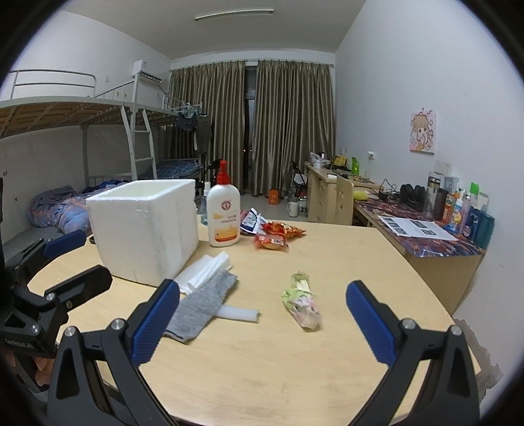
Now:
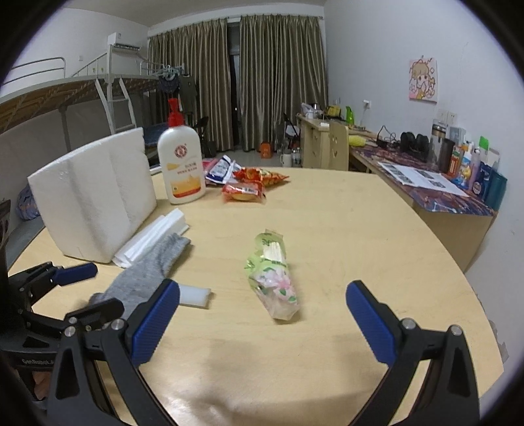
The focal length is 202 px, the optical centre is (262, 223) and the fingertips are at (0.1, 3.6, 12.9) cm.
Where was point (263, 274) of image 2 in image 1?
[300, 298]
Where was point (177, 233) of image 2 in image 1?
[226, 270]
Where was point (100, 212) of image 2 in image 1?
[166, 246]
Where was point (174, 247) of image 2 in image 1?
[226, 280]
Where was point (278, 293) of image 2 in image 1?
[310, 309]
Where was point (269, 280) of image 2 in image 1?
[303, 301]
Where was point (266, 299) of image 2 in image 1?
[299, 314]
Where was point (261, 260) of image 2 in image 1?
[296, 290]
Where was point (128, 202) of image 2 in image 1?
[183, 240]
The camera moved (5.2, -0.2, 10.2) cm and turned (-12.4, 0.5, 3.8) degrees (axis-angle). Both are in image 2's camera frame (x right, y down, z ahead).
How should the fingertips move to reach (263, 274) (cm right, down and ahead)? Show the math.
Match in image 1: (300, 298)
Lens distortion: too large to triangulate
Depth by eye ≈ 16.6 cm
Right of the camera = (x − centre x) × depth ÷ focal length = (263 − 262) × 16.6 ÷ 202 = 0.1 cm
Down from the camera = (y − centre y) × depth ÷ focal length = (274 − 223) × 16.6 ÷ 202 = 4.2 cm
Offset = (right, down, depth) − fingertips = (0.1, 4.2, 16.6) − (0.1, 3.6, 12.9) = (0.0, 0.6, 3.7) cm
Would the fingertips close on that exact spot? no
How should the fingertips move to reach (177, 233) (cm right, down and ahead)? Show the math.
Match in image 1: (226, 270)
Lens distortion: too large to triangulate
Depth by eye ≈ 27.2 cm
Right of the camera ≈ -12.3 cm
Down from the camera ≈ 1.5 cm
Offset = (right, down, depth) − fingertips = (-12.3, 1.5, 27.2) − (0.1, 3.6, 12.9) = (-12.4, -2.1, 14.3) cm
Would the fingertips close on that exact spot? no
